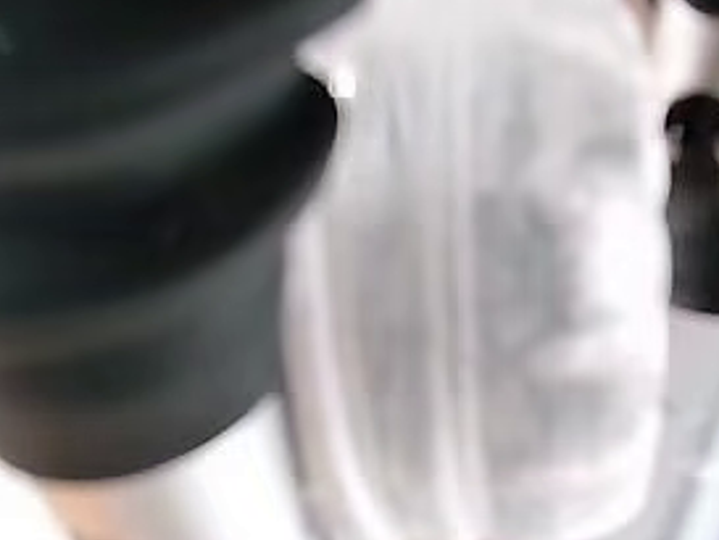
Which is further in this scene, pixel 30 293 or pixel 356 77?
pixel 356 77

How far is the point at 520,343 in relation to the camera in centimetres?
9.6

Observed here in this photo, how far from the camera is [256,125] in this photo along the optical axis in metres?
0.063

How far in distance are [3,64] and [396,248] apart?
52mm

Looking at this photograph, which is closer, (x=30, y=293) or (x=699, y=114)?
(x=30, y=293)

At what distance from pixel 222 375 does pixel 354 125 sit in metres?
0.038

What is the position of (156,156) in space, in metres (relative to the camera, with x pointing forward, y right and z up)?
(0.060, -0.014, 0.007)

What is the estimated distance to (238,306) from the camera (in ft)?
0.229

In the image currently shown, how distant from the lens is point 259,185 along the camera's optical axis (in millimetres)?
65

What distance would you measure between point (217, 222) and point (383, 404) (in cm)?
4.1

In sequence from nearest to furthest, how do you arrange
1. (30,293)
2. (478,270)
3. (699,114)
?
(30,293) < (478,270) < (699,114)

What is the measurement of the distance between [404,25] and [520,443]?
0.051m

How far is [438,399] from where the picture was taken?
0.318 feet

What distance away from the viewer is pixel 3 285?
6.3 cm

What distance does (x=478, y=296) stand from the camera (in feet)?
0.316

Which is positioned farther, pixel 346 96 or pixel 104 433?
pixel 346 96

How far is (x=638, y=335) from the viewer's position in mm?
98

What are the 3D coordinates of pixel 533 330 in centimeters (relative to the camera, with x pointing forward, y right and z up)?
(9.6, 2.0, -0.7)

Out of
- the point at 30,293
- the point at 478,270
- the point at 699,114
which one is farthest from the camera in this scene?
the point at 699,114

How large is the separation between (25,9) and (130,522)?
5.0 centimetres

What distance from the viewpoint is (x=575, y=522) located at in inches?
3.98

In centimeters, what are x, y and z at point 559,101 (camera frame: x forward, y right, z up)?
(10.0, 2.4, 1.9)

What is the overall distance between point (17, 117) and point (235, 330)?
24 mm
